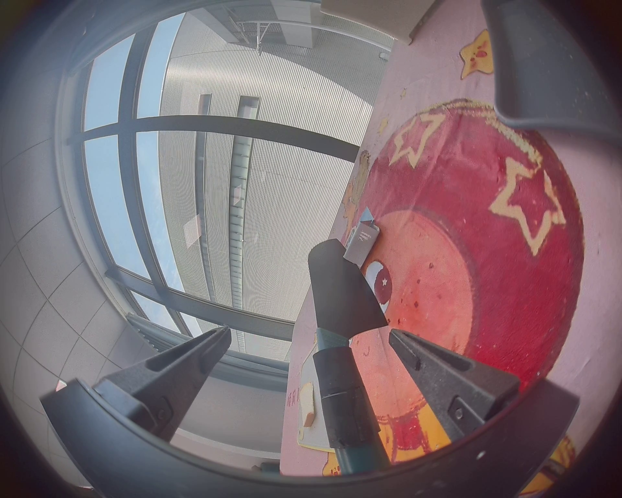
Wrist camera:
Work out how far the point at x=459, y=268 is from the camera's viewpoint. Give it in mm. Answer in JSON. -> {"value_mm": 81}
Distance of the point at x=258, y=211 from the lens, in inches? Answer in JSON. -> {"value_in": 37.4}
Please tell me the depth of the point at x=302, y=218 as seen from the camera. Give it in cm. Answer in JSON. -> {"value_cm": 97.3}
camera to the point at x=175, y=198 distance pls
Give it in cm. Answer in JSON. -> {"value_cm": 92.6}
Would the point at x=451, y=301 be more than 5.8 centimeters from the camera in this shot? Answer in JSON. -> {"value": true}
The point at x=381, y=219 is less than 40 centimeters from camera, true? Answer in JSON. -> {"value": true}
